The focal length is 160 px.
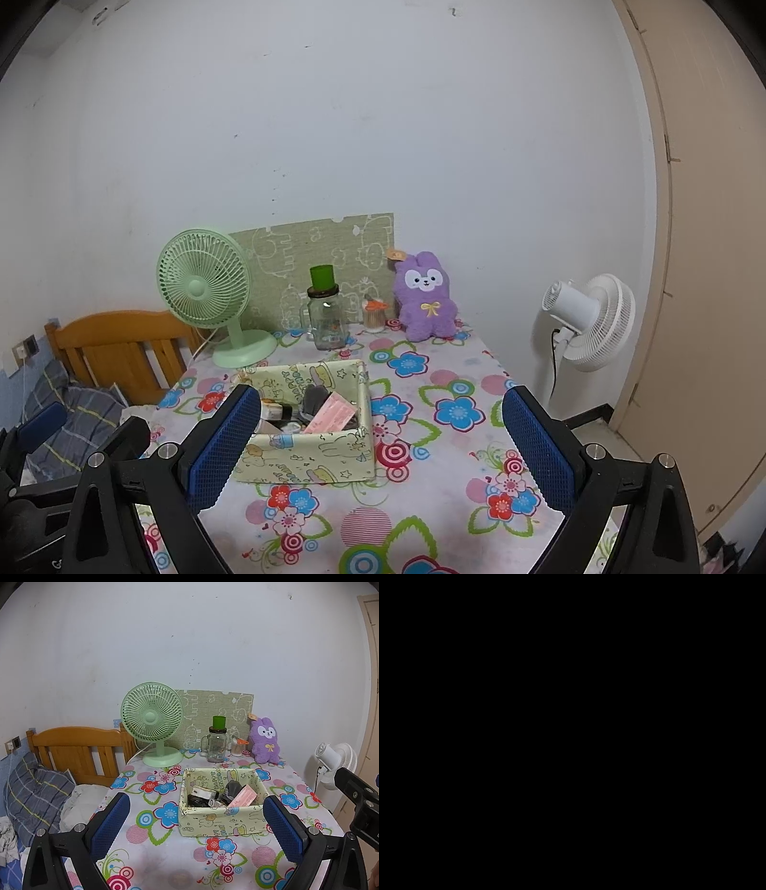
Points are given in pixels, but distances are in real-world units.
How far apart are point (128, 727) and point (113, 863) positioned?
43.7cm

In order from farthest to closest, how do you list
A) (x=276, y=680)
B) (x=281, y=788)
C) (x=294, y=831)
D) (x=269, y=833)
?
(x=276, y=680) > (x=281, y=788) > (x=269, y=833) > (x=294, y=831)

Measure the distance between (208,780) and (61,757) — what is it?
3.177 feet

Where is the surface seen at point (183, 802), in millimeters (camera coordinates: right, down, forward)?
(-12, 132, 299)

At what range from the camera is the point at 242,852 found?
261 millimetres

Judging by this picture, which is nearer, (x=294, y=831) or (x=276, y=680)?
(x=294, y=831)

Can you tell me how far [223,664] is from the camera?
0.668 m

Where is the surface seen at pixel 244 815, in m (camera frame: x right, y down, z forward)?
(0.110, 0.159, 0.282)

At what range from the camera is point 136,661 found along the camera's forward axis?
667mm

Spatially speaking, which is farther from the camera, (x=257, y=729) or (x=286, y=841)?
(x=257, y=729)

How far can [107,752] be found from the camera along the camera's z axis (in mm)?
777

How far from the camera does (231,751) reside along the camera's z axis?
74.2 centimetres

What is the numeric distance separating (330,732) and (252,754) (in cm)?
62.2

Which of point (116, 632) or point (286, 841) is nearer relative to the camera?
point (286, 841)

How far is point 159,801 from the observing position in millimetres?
429

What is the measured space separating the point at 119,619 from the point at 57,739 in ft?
2.538

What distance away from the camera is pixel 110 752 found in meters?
0.776

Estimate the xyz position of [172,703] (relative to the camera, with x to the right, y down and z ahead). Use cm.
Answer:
(-5.7, -10.7, 51.5)

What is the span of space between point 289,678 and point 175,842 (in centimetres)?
84.2

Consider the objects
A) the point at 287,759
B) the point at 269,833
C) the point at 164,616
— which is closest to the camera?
the point at 269,833

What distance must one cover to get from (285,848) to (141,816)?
38.4 cm

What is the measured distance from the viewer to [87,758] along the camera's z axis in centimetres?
79.1

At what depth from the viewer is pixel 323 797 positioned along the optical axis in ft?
3.030
